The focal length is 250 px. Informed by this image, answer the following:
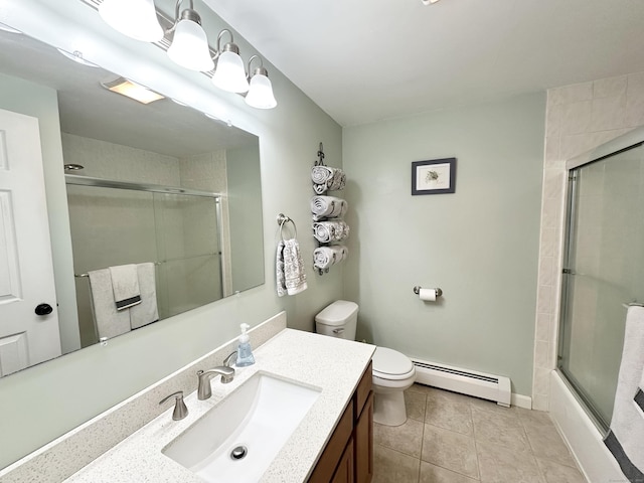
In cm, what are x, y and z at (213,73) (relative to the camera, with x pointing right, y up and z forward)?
(-43, 67, 99)

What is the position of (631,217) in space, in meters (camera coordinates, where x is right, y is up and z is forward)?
(1.54, 0.12, 1.23)

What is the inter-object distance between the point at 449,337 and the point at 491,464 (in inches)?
30.8

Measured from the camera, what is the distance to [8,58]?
0.55 meters

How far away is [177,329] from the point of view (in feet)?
2.98

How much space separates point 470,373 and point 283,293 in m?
1.67

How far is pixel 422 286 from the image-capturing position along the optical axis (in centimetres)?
207

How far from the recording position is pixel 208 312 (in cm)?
103

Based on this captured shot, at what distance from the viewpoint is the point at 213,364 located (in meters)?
1.02

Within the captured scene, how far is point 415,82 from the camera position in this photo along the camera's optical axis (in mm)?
1568

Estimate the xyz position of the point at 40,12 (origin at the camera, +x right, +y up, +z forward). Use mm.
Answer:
(-686, 559, 606)

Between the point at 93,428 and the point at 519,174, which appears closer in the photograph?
the point at 93,428

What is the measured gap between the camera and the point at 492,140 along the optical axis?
1.81 metres

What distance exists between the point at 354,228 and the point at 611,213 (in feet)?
5.21

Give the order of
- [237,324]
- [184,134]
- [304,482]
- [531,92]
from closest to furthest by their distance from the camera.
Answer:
[304,482]
[184,134]
[237,324]
[531,92]

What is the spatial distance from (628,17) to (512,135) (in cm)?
72

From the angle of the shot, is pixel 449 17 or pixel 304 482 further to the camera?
pixel 449 17

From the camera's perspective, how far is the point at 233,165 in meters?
1.15

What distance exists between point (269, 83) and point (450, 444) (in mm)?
2257

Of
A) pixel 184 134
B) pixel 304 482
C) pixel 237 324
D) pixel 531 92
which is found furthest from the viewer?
pixel 531 92

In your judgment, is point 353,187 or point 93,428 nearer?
point 93,428

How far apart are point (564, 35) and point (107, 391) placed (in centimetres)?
231

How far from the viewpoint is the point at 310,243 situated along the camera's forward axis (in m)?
1.77
